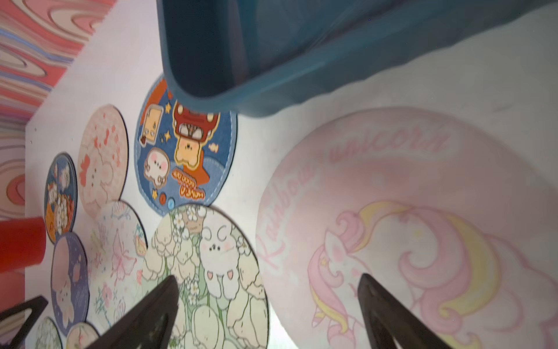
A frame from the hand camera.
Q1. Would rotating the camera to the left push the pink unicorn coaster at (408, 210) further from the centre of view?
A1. yes

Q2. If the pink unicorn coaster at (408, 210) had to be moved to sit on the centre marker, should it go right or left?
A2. left

